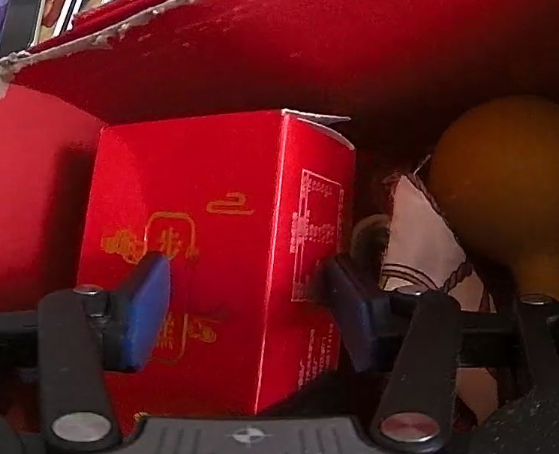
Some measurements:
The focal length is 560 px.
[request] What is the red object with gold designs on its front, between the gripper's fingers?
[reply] A cardboard box
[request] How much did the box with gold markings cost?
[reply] The photo can't tell us what the box cost.
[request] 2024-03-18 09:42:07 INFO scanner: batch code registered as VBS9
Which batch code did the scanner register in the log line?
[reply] The scanner registered batch code VBS9.
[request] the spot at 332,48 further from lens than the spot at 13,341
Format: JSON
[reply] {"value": true}
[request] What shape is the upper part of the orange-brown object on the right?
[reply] It is rounded, like a ball.
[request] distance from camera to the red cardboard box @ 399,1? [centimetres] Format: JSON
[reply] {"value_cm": 13.2}
